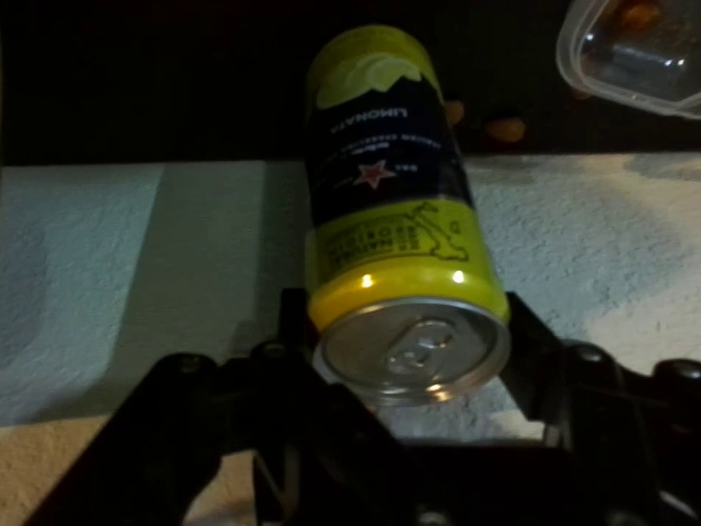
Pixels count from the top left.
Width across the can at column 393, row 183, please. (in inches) Probably around 2.0 in.
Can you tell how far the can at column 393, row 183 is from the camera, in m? 0.151 m from the camera.
